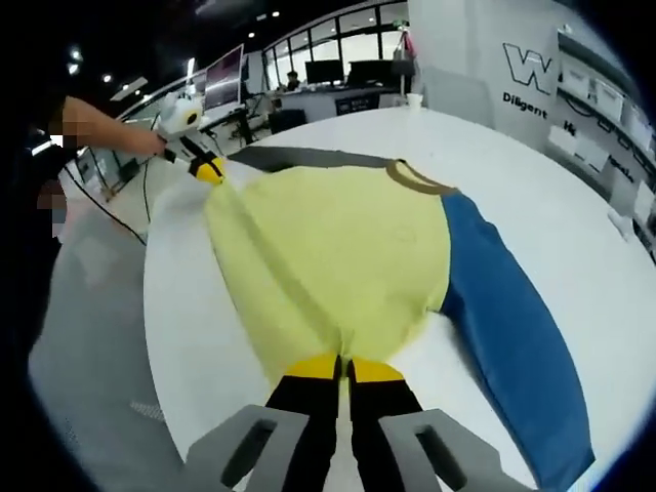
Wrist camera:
closer to camera (pixel (x=322, y=104) vs pixel (x=406, y=376)): Pixel (x=406, y=376)
closer to camera (pixel (x=456, y=335) vs pixel (x=187, y=128)): Pixel (x=456, y=335)
closer to camera (pixel (x=228, y=388) vs pixel (x=448, y=290)): Pixel (x=228, y=388)
3D dist pixel (x=322, y=104) to pixel (x=448, y=290): 2325mm
